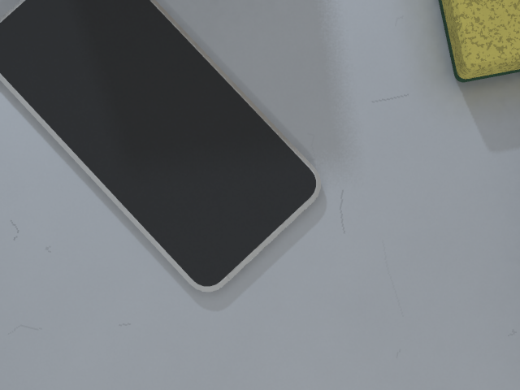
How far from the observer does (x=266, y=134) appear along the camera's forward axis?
1.724 ft

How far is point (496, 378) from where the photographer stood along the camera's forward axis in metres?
0.523

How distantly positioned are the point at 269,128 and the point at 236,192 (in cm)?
3.0

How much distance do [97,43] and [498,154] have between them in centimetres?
17.2

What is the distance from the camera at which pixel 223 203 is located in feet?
1.713

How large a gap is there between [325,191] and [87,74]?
109 millimetres

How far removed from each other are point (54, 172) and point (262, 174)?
8.7 centimetres

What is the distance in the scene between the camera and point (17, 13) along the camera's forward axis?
0.531 metres

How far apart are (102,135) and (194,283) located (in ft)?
0.235

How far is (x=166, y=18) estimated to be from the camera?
1.742 feet

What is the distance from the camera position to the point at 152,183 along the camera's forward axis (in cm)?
52.3

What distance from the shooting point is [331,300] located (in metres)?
0.526

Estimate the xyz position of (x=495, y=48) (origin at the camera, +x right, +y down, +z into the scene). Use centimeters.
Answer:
(9.3, -5.8, 50.9)

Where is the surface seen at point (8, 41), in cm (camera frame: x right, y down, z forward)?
(-10.4, -6.4, 52.9)

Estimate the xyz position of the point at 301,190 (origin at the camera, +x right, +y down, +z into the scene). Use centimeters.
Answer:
(1.7, -0.2, 52.3)

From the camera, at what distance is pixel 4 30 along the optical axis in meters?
0.530

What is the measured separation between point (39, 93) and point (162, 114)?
0.051m

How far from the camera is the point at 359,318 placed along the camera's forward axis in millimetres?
526
